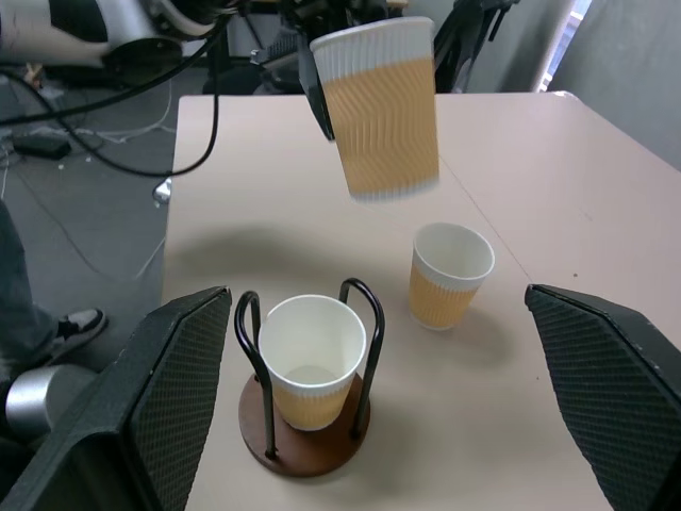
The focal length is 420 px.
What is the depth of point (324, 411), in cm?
29.6
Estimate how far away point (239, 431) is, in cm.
32.0
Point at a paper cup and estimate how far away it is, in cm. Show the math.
Pixel: (375, 66)
Endpoints: (368, 23), (410, 192)
Span in the image = √((410 − 368)² + (192 − 23)²) = 174 px
Actual span ≈ 9.1 cm
Distance = focal length × actual span ÷ span in the image = 420 × 9.1 ÷ 174 = 22.0 cm
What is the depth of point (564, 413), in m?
0.089
